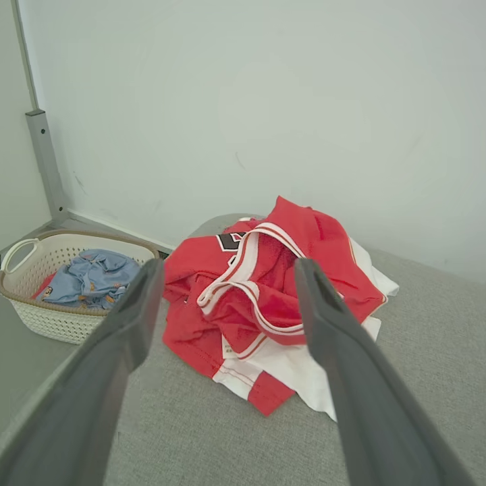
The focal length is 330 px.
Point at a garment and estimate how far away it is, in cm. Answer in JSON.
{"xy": [233, 333], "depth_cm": 28.1}
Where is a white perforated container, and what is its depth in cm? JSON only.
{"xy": [62, 322], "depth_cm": 62.8}
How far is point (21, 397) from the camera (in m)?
0.57
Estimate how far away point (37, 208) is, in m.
0.86
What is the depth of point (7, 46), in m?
0.68
